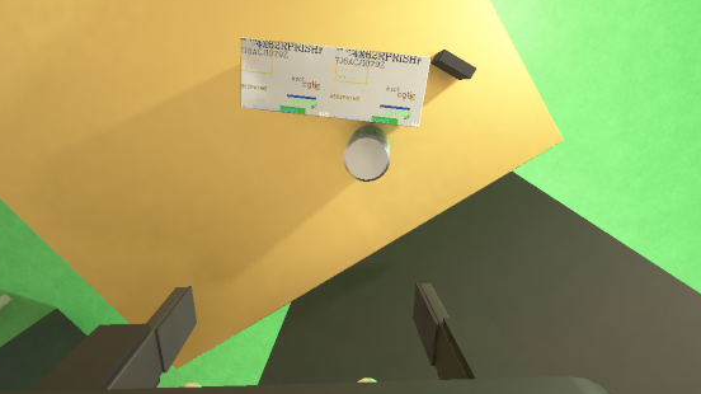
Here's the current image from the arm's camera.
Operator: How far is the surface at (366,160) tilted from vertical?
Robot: around 90°
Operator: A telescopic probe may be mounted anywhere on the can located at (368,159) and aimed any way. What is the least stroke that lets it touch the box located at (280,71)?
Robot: around 1.8 cm
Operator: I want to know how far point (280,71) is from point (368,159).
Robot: around 15.9 cm
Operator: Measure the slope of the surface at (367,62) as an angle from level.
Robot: around 0°
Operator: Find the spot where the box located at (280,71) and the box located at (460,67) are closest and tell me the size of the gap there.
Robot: around 1.8 cm
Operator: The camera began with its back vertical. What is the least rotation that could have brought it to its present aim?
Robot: around 72°
